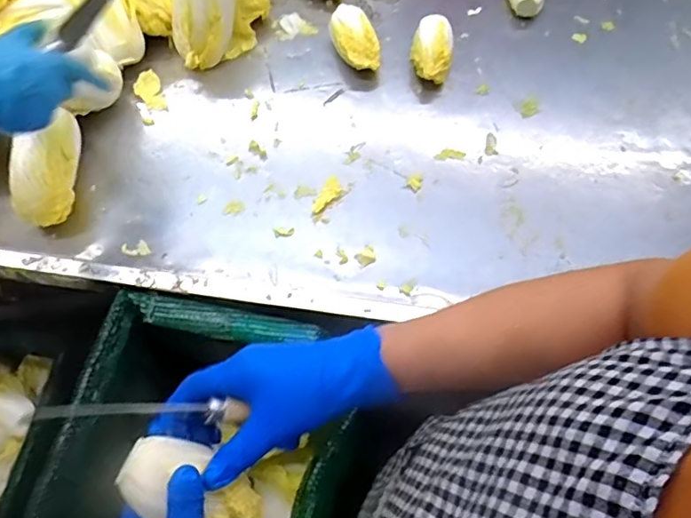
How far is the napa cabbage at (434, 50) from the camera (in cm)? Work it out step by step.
Opposite edges: (439, 14), (424, 81)
Physical size ≈ 9.1 cm
Size in pixels = √((439 − 424)² + (81 − 14)²) = 69 px
Focal length ≈ 550 px
Depth = focal length × physical size ÷ size in pixels = 550 × 9.1 ÷ 69 = 72.5 cm
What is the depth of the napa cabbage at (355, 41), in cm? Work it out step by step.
Opposite edges: (342, 3), (373, 71)
Physical size ≈ 10.2 cm
Size in pixels = √((373 − 342)² + (71 − 3)²) = 75 px
Depth = focal length × physical size ÷ size in pixels = 550 × 10.2 ÷ 75 = 74.8 cm
